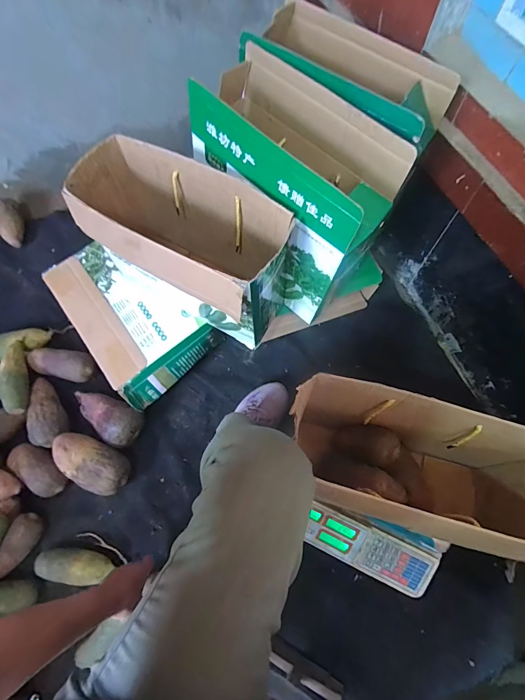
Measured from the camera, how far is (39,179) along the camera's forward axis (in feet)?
3.208

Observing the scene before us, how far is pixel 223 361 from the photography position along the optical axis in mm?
861

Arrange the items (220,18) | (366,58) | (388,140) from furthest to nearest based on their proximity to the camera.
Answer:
1. (220,18)
2. (366,58)
3. (388,140)

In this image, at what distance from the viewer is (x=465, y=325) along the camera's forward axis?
79.5cm

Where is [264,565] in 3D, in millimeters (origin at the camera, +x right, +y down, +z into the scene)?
(2, 192, 317)

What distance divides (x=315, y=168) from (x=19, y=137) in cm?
77.6

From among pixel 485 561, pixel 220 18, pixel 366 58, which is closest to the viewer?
pixel 366 58

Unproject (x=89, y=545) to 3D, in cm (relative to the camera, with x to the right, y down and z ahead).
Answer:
(-32.6, 36.9, 67.1)

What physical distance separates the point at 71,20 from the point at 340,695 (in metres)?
1.391

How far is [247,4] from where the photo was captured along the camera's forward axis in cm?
83.5

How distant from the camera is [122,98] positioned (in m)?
0.912

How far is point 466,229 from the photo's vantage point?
68.5cm

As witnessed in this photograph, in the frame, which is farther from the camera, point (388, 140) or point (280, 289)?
point (280, 289)

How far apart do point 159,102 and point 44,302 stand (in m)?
0.623

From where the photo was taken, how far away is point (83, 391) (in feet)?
2.634

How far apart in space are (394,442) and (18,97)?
111.4cm

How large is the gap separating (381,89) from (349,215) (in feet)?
1.114

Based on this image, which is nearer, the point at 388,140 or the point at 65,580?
the point at 388,140

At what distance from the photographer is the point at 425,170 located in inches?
28.17

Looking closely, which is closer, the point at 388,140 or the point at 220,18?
the point at 388,140

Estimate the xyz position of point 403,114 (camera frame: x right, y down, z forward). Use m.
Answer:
(0.204, -0.341, 0.515)

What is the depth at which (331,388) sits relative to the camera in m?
0.519

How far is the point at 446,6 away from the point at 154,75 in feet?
2.198
